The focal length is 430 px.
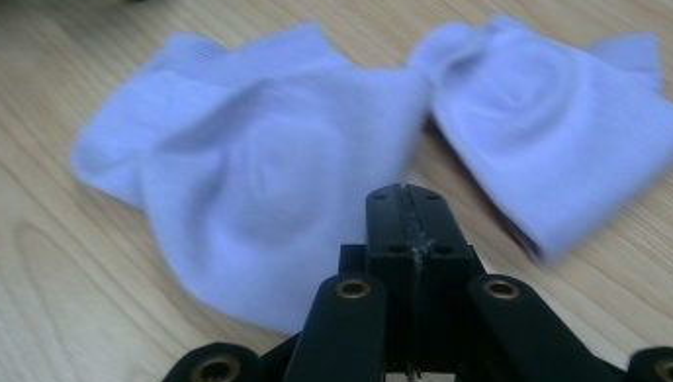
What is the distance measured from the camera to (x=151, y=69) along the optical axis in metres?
0.16

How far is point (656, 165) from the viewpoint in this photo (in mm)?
136

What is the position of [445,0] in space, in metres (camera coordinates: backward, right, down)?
(-0.200, 0.051, -0.089)

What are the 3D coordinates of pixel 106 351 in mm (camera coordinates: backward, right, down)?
(-116, -62, 43)

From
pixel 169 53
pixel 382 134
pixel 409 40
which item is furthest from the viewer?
pixel 409 40

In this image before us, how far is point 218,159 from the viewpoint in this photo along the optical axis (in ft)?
0.46

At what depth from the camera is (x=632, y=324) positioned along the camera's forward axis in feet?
0.41

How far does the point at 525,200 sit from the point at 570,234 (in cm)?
1.6

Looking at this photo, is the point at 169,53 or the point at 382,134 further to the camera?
the point at 169,53

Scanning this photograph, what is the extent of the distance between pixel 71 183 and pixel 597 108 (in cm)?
18.2

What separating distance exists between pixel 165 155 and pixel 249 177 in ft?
0.09

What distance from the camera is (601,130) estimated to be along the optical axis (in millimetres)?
143

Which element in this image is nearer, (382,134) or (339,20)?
(382,134)

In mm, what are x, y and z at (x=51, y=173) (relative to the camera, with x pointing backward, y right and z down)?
(-143, -92, -6)

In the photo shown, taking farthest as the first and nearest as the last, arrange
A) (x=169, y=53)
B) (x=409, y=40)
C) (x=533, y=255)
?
1. (x=409, y=40)
2. (x=169, y=53)
3. (x=533, y=255)

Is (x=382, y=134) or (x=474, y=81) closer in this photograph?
(x=382, y=134)

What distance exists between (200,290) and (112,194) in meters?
0.04

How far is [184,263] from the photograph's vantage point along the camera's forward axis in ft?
0.41

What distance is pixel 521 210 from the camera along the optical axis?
126mm

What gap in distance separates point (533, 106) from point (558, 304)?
0.07 meters

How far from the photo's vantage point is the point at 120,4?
185 mm

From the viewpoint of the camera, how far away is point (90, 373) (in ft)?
0.37

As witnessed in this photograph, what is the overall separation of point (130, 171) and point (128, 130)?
1.8 cm
